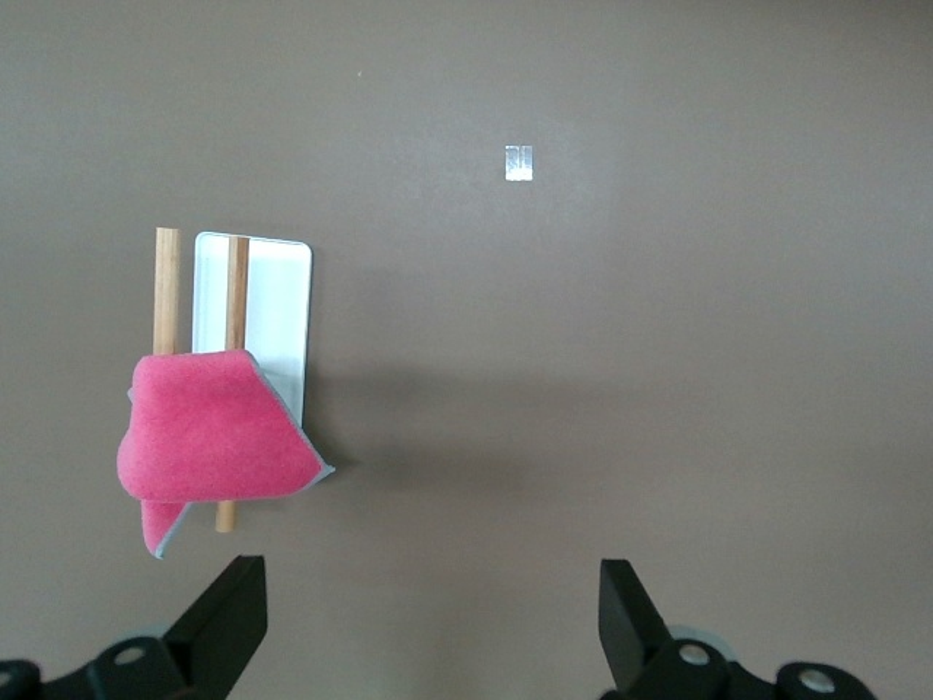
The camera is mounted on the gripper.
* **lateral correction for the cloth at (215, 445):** Left.
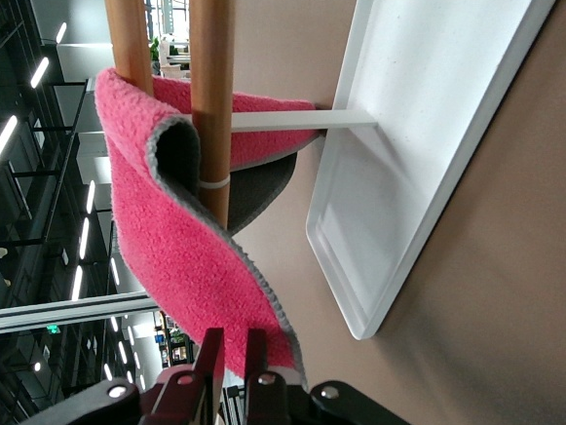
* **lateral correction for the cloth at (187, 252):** Left.
